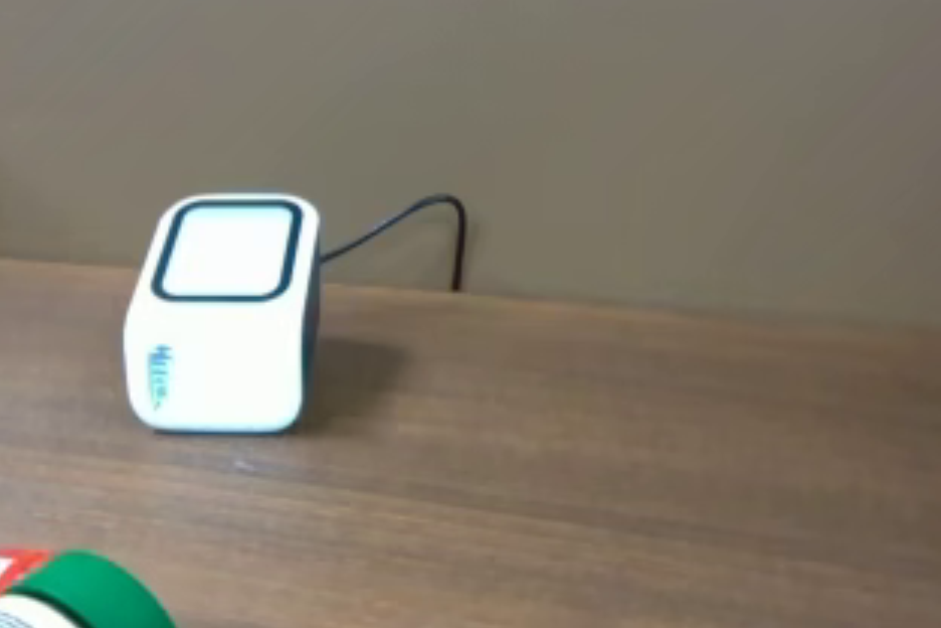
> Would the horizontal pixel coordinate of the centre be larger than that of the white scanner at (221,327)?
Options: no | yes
yes
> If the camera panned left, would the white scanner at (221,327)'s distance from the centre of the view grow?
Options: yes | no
no
